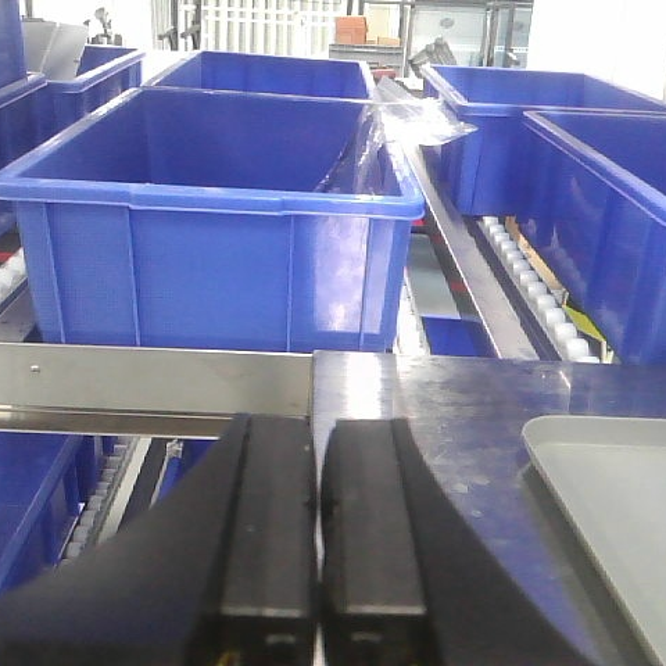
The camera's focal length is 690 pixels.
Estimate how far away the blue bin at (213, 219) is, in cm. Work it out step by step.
Physical size: about 31.9 cm
Edge pixels: (17, 211), (408, 227)
Apparent size = sqrt((408 - 17)^2 + (227 - 211)^2) = 391 px
Distance = focal length * physical size / apparent size = 690 * 31.9 / 391 = 56.3 cm
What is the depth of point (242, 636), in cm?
7.2
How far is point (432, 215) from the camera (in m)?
0.981
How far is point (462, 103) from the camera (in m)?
1.011
